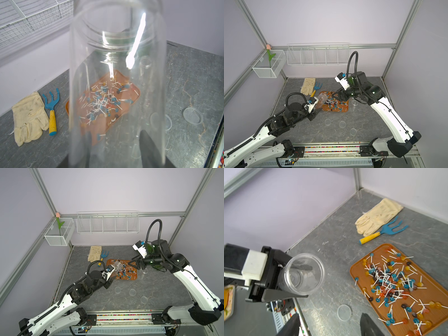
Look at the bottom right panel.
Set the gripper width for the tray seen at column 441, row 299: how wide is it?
Roughly 22.3 centimeters.
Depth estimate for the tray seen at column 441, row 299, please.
Maybe 34.8 centimeters.
